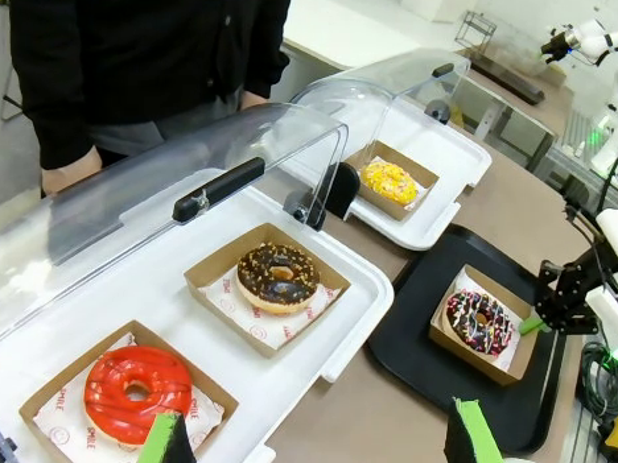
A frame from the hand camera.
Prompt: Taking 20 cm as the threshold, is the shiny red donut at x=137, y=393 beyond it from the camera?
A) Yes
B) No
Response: A

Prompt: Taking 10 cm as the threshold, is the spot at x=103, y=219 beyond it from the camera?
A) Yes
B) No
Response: A

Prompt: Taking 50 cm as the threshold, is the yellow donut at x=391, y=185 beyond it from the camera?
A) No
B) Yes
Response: B

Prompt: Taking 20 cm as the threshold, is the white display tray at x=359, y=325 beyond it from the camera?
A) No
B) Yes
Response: B

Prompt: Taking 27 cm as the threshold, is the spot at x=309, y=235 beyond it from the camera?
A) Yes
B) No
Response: A

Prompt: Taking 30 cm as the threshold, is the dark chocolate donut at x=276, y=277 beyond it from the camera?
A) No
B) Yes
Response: B

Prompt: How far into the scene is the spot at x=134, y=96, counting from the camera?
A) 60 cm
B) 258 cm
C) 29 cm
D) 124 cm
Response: A

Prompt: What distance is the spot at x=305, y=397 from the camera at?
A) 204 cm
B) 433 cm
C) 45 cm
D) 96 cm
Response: C

